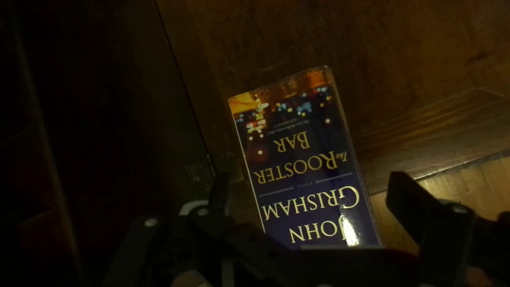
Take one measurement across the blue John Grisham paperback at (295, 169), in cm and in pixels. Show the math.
True span: about 10.5 cm
Edges: (251, 182), (354, 154)
Span in pixels = sqrt((354 - 251)^2 + (182 - 154)^2) = 107 px
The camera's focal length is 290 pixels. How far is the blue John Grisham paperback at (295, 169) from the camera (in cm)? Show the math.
Distance = focal length * true span / span in pixels = 290 * 10.5 / 107 = 28.5 cm
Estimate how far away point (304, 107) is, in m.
0.284
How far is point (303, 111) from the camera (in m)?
0.284
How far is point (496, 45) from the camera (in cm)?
27.5
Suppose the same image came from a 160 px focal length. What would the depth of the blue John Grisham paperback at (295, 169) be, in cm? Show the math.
Distance = focal length * true span / span in pixels = 160 * 10.5 / 107 = 15.7 cm
